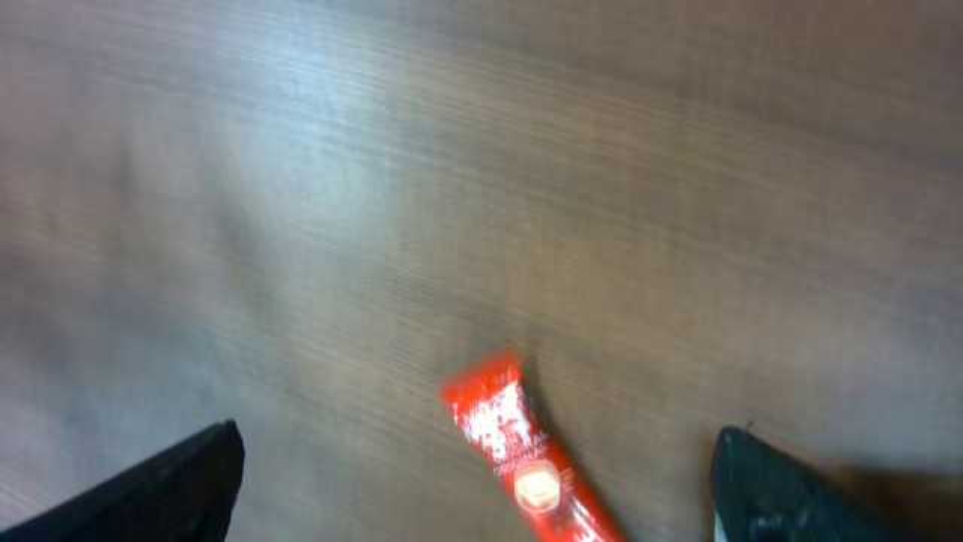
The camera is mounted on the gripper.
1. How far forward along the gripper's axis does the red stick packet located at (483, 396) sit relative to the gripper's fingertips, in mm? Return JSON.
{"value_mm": 84}
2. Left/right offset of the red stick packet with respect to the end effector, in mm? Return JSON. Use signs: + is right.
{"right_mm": 2}
